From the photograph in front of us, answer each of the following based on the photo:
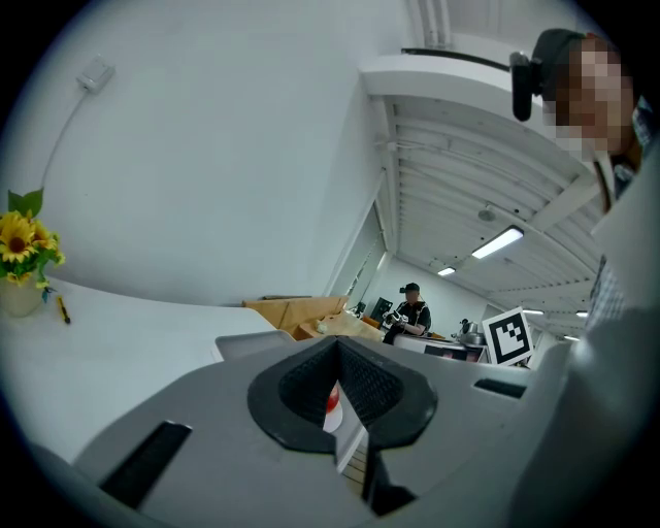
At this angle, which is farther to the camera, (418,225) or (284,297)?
(418,225)

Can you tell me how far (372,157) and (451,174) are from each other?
38.60 inches

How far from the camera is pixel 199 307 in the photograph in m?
0.425

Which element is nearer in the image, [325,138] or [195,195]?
[195,195]

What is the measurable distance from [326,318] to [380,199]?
1996 mm

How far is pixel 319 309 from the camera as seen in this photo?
1.623 m

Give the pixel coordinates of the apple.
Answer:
(332, 398)

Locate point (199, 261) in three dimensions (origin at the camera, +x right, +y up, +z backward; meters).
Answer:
(-0.533, 0.007, -0.509)

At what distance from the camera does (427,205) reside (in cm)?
223.3

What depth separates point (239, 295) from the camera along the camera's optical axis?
2.454 feet

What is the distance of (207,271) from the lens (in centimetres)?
55.4

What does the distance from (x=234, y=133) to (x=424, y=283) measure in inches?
214.09

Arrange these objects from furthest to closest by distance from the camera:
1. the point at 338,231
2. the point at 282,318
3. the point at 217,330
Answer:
the point at 338,231 > the point at 282,318 > the point at 217,330

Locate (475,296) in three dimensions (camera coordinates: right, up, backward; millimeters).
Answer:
(4418, -1033, -3766)

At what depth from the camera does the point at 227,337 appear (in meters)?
0.339

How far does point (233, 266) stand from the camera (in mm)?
660

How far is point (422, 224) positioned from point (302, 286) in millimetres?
2764

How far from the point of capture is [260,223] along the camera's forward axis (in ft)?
2.296
